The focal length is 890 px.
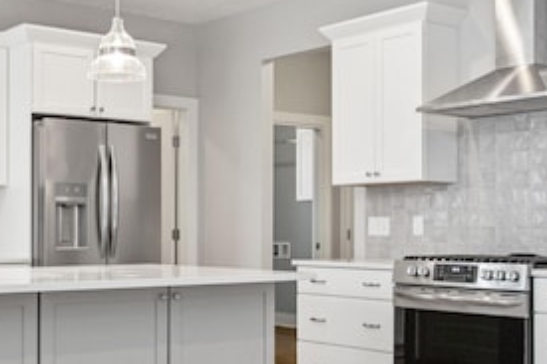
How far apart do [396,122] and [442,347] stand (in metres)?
1.33

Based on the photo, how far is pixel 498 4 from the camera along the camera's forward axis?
497 cm

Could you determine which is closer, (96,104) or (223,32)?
(96,104)

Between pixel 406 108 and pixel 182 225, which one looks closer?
pixel 406 108

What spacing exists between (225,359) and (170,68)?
365 cm

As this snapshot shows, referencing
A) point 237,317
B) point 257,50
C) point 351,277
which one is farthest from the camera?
point 257,50

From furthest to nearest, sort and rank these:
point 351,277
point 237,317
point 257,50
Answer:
point 257,50 → point 351,277 → point 237,317

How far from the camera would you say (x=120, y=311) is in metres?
3.32

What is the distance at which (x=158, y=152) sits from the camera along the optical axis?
6.03 m

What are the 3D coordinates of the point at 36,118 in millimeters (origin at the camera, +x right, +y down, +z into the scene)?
(-1494, -408, 5503)

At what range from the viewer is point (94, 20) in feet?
21.2

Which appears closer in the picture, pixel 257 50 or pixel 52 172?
pixel 52 172

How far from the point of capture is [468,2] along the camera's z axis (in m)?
5.28

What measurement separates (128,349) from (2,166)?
8.37ft

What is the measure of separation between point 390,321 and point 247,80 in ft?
8.19

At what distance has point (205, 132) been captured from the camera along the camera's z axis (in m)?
7.03

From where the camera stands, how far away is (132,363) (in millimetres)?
3346

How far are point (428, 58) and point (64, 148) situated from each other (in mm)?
2237

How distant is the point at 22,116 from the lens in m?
5.44

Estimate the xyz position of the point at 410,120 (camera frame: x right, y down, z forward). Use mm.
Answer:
(743, -337, 5133)

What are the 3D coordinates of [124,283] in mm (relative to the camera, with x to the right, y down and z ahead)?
(-526, 359, 3103)

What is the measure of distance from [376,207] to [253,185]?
4.01 feet

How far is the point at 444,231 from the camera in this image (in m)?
5.33
